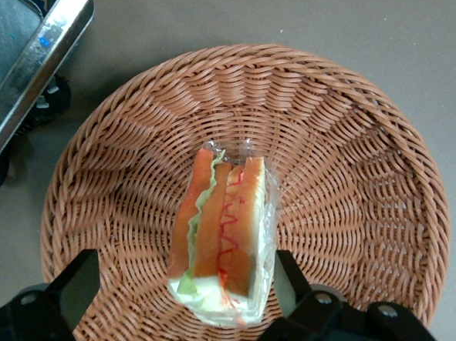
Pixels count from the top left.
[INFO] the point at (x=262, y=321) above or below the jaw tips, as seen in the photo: below
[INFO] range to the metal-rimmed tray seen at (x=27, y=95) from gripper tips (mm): 134
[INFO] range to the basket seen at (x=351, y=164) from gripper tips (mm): 164
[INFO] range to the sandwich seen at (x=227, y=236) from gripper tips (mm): 27
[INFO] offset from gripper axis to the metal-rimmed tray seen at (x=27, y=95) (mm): left 97; up 88
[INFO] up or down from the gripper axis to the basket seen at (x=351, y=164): up
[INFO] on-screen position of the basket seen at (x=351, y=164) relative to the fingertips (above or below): above
